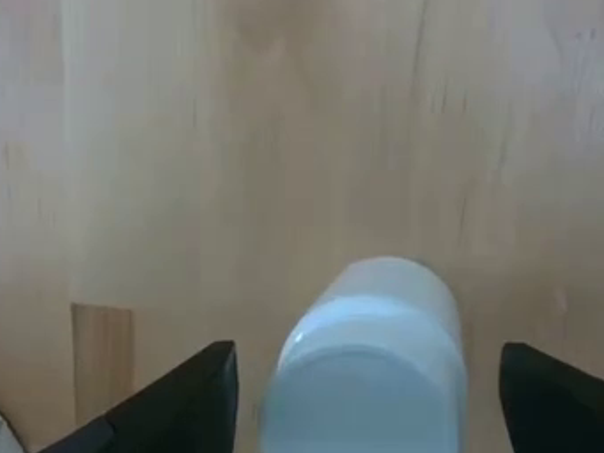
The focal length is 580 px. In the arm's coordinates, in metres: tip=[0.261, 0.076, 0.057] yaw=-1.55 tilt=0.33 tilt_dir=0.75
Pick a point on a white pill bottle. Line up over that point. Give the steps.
White pill bottle: at (367, 395)
Where the gripper would land: (371, 367)
Gap right in the picture ≈ 0.000 m
Gap up in the picture ≈ -0.003 m
Picture right, in the arm's axes = (cos(yaw), sin(yaw)) = (cos(-1.55), sin(-1.55)) = (0.021, -1.000)
Picture up, in the arm's axes = (-sin(yaw), cos(yaw)) = (1.000, 0.021)
Move = gap right · picture right + gap up · picture up = 0.000 · (0.021, -1.000) + (-0.003) · (1.000, 0.021) = (-0.003, 0.000) m
New position = tip + move = (0.261, 0.076) + (-0.003, 0.000) = (0.258, 0.076) m
Length of the move = √((-0.003)² + 0.000²) = 0.003 m
Lined up before moving (within 0.02 m)? 0.003 < 0.02, so yes
